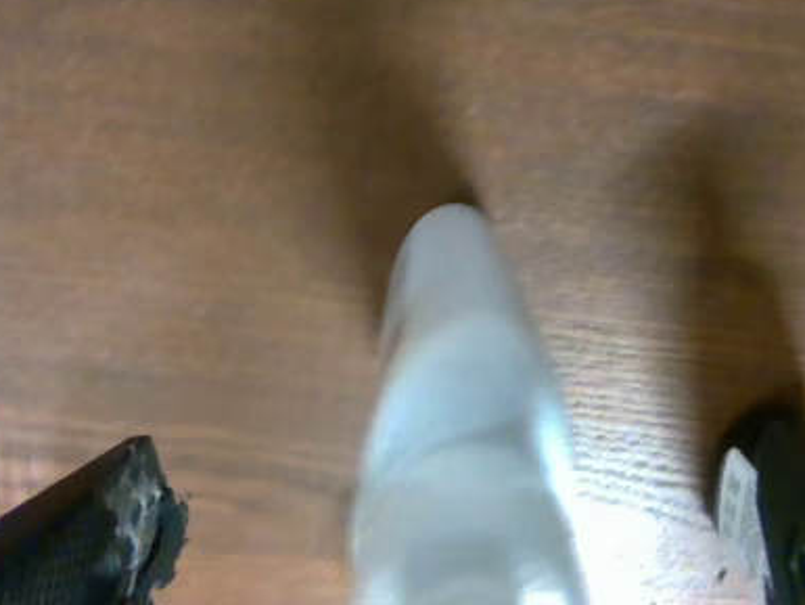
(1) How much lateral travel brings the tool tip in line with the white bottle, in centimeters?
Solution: right 0.4
